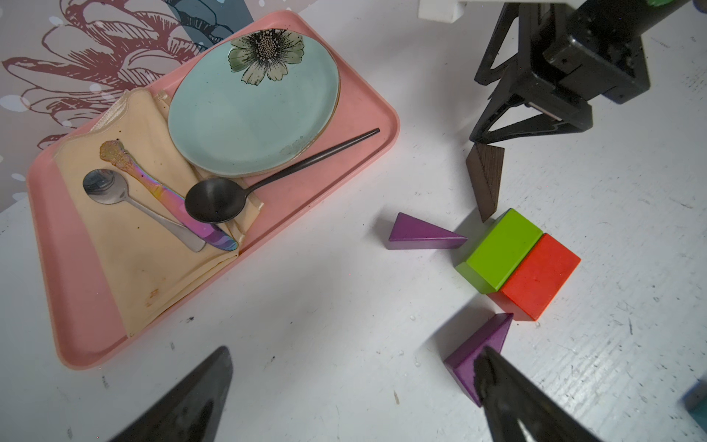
### how far is the pink tray seen at (87,326) in front of gripper along the direction its pointing
Use meters.
0.103 meters

### displacement to the teal plate seen at (256,98), fingertip origin, gripper axes
Use meters.
0.115 meters left, then 0.071 meters up, then 0.264 meters forward

### Fingertips to the green brick seen at (512,237): how far, in meters?
0.165 meters

### Looking down from my wrist, is the pink tray seen at (87,326) off to my left? (yes/no)
yes

